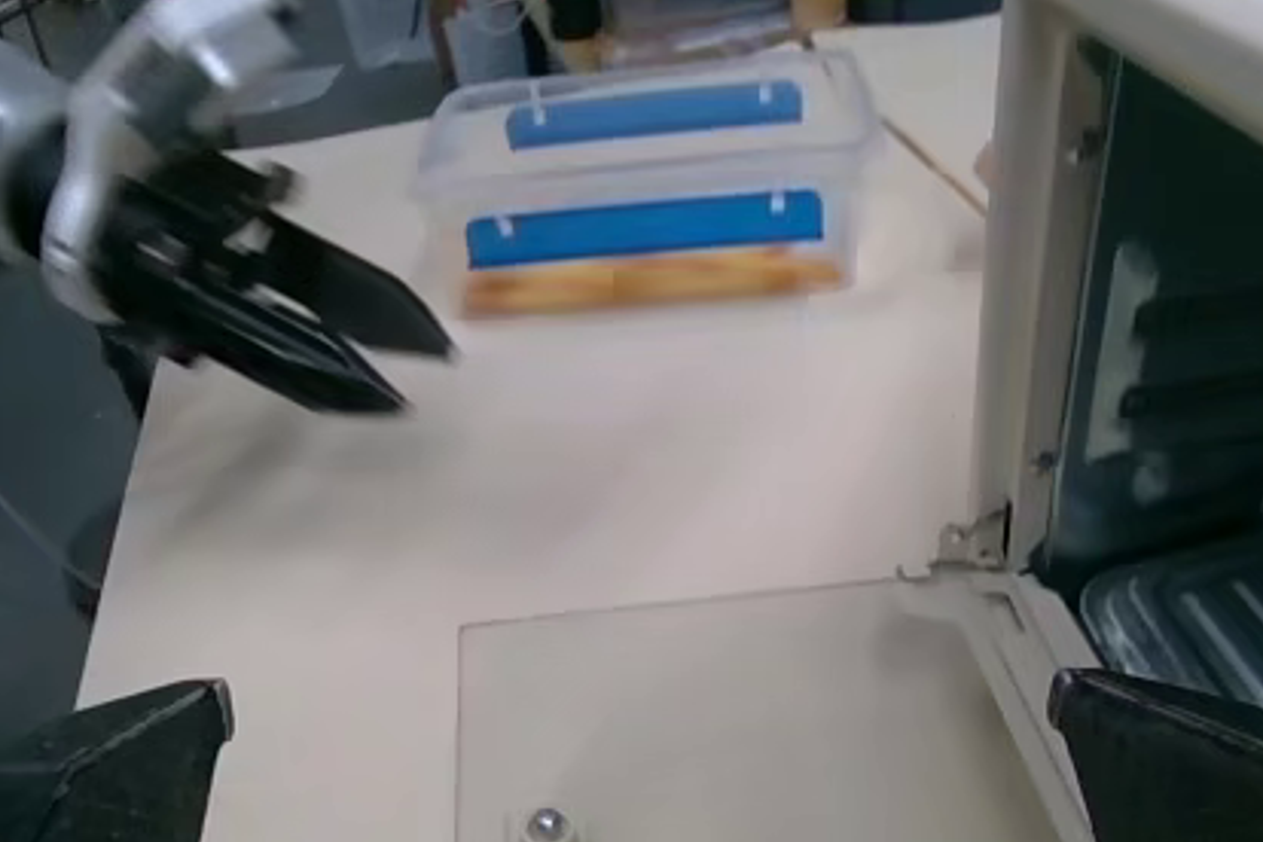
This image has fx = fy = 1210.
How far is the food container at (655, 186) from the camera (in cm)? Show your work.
Actual span: about 17.7 cm
Edge pixels: (428, 212), (861, 164)
Span in the image = sqrt((861 - 428)^2 + (212 - 164)^2) = 436 px
Depth = focal length * actual span / span in the image = 1210 * 17.7 / 436 = 49.1 cm
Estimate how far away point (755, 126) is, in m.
0.583
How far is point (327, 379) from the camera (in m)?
0.397
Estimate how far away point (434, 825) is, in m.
0.317
